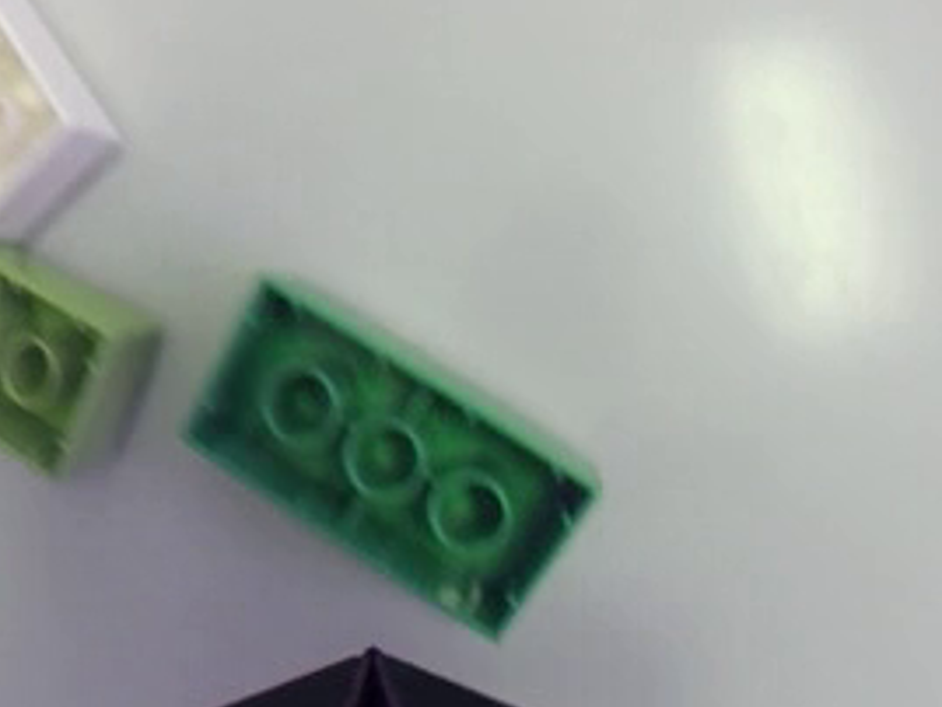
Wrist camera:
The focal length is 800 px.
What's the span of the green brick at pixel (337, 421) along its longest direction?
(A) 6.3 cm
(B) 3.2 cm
A
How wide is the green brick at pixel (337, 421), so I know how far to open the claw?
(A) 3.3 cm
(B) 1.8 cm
A
